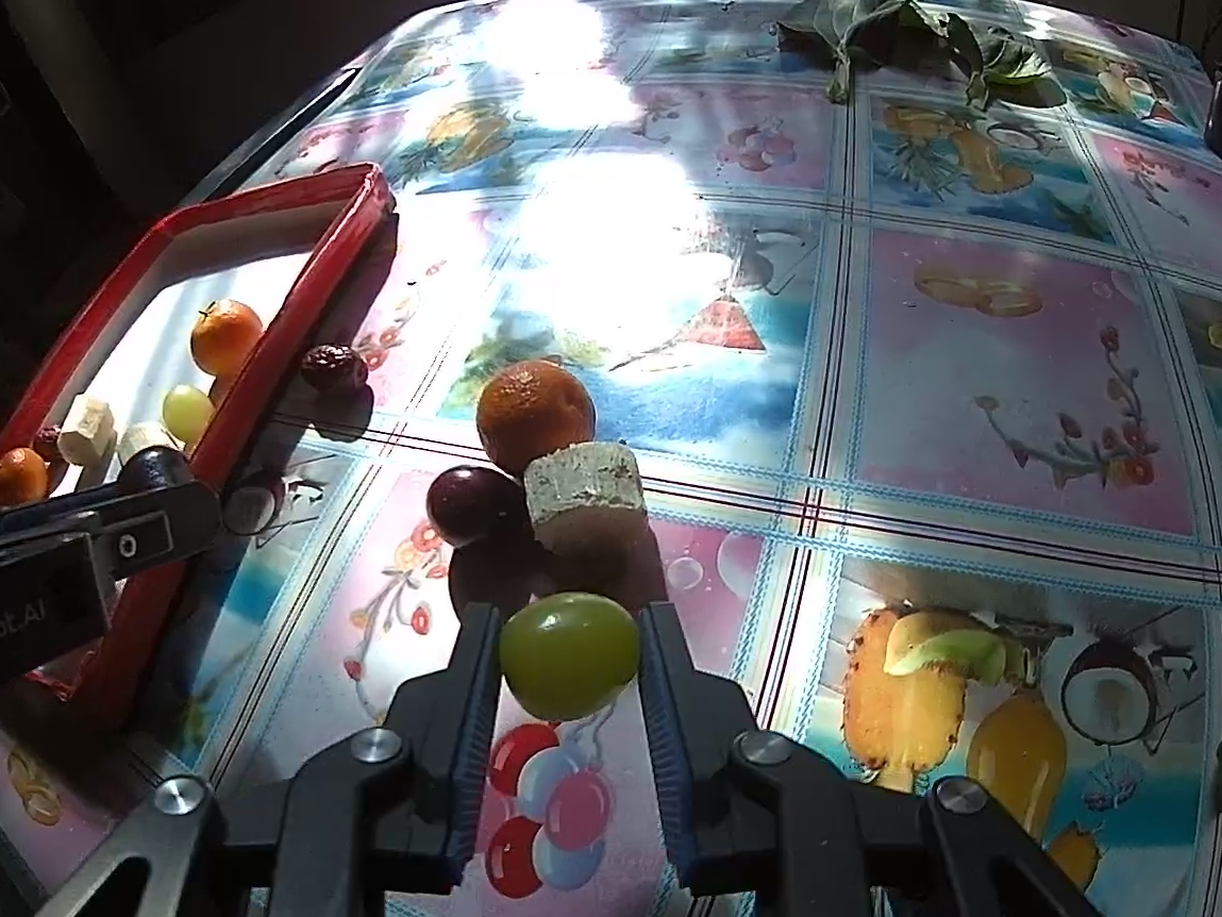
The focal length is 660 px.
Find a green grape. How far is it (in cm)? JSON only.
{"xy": [569, 650], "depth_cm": 10.9}
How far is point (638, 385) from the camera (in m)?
0.218
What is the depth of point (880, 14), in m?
0.319
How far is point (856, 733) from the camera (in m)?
0.137
